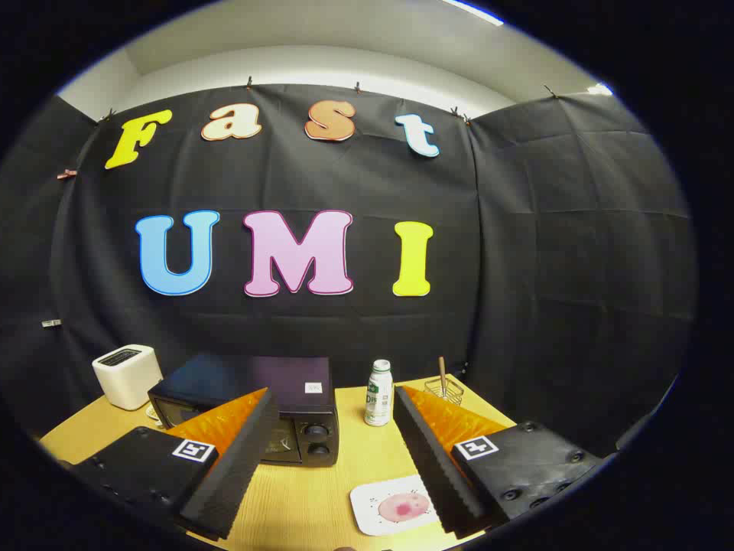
**Question:** What's the distance to the point at (177, 252) from the camera position? Reply in plain English.
**Answer:** From where the picture was taken, the point at (177, 252) is about 0.660 m away.

**Question:** What's the distance to the point at (170, 230) from the camera position? Reply in plain English.
**Answer:** From where the picture was taken, the point at (170, 230) is about 0.647 m away.

**Question:** What's the distance to the point at (333, 145) from the camera position? Reply in plain English.
**Answer:** From where the picture was taken, the point at (333, 145) is about 0.849 m away.

**Question:** What's the distance to the point at (159, 376) from the camera position? Reply in plain English.
**Answer:** From where the picture was taken, the point at (159, 376) is about 0.500 m away.

**Question:** What's the distance to the point at (381, 270) from the camera position? Reply in plain English.
**Answer:** From where the picture was taken, the point at (381, 270) is about 0.901 m away.

**Question:** What's the distance to the point at (544, 272) from the camera position? Reply in plain English.
**Answer:** From where the picture was taken, the point at (544, 272) is about 0.833 m away.

**Question:** I need the actual distance from the point at (381, 270) to the point at (170, 230), not the on-screen one. Reply in plain English.
**Answer:** The Euclidean distance from the point at (381, 270) to the point at (170, 230) measures 0.776 m.

**Question:** Estimate how far the point at (353, 453) lies from the point at (333, 145) in the physical scene. Reply in plain English.
**Answer:** Between the point at (333, 145) and the point at (353, 453), the distance is 1.104 m.

